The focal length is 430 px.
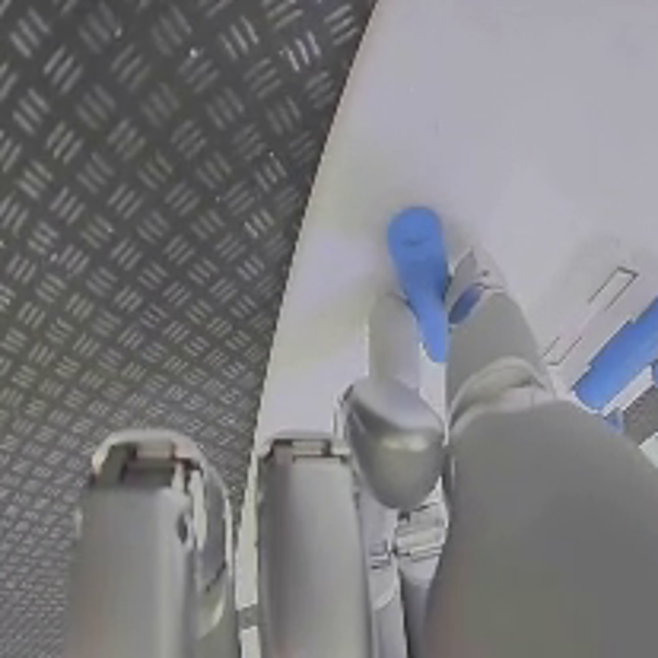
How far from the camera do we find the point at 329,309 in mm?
133

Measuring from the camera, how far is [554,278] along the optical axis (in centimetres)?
15.4

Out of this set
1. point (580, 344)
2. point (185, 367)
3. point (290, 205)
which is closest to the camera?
point (290, 205)

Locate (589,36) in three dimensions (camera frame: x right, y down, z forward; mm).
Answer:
(59, -63, 87)

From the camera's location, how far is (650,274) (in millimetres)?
150

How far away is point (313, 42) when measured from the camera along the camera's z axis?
0.084 m

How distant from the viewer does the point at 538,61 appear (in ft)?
0.300

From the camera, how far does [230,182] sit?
10.0cm

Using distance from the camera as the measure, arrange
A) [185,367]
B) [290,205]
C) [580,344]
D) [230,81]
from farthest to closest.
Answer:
[580,344] → [185,367] → [290,205] → [230,81]

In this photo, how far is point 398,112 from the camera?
9.5 cm

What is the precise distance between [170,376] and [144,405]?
1.4 centimetres

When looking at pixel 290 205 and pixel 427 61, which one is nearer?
pixel 427 61

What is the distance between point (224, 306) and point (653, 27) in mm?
133

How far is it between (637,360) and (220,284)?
0.182 metres

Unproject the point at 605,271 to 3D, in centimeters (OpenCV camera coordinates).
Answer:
(11.1, -2.3, 15.2)

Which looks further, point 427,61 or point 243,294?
point 243,294

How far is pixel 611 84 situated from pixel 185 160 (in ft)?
0.359

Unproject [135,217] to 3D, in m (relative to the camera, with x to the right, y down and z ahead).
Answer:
(-0.045, -0.021, 0.098)

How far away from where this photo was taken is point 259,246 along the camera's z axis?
11.5 cm

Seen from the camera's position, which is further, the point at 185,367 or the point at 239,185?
the point at 185,367

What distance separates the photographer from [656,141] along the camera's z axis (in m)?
0.115

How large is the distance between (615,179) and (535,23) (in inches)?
2.64

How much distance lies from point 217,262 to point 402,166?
0.050m
